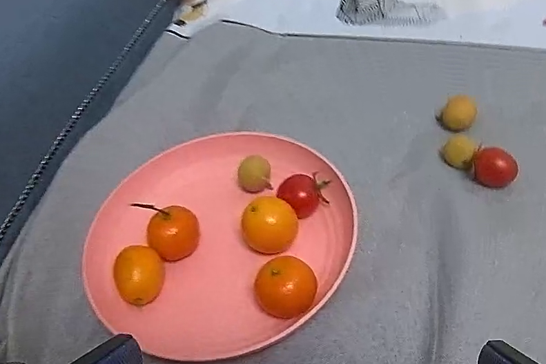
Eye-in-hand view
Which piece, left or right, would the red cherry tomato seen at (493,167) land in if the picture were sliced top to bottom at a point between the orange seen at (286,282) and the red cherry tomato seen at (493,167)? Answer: Right
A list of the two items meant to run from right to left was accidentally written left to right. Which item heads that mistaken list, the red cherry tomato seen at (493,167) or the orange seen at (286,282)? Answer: The orange
